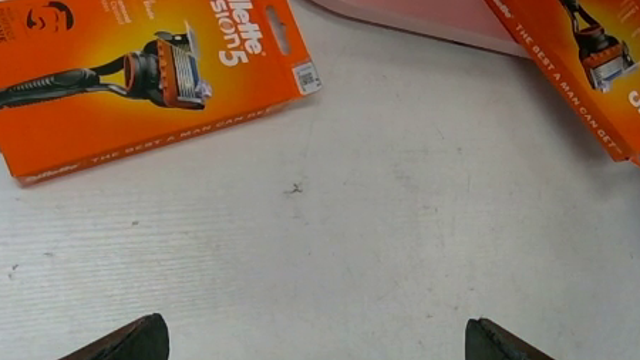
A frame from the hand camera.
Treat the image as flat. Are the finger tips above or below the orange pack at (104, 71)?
below

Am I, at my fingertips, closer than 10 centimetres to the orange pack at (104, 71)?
no

